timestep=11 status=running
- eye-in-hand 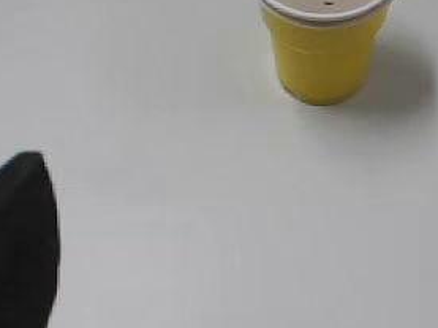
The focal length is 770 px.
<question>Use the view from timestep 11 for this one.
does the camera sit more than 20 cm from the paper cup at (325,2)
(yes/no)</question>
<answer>Yes</answer>
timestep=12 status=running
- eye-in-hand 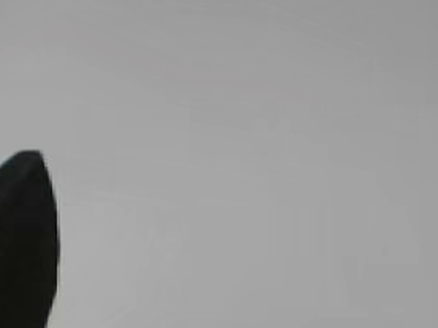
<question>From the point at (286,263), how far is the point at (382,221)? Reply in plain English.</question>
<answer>Looks like 4.8 cm.</answer>
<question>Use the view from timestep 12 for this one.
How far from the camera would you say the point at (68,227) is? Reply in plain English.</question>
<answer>Roughly 35.8 cm from the viewpoint.</answer>
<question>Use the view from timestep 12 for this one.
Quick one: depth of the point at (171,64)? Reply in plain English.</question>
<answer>Somewhere near 40.0 cm.</answer>
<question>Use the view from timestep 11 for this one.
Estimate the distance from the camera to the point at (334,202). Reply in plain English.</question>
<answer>Maybe 36.5 cm.</answer>
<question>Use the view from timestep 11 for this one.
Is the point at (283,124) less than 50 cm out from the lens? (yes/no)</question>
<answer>Yes</answer>
